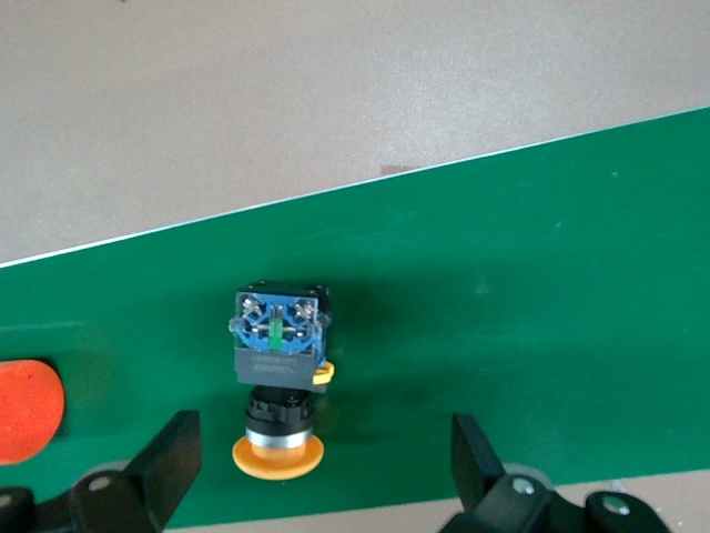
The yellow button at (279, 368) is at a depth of 16.4 centimeters.
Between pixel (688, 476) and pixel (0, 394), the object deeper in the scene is pixel (688, 476).
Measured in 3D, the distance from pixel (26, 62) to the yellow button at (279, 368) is 26.6 centimeters.
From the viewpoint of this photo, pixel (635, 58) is 22.7 centimeters away.
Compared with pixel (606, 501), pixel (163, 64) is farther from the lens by 16.1 centimeters.
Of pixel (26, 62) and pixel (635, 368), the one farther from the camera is pixel (26, 62).
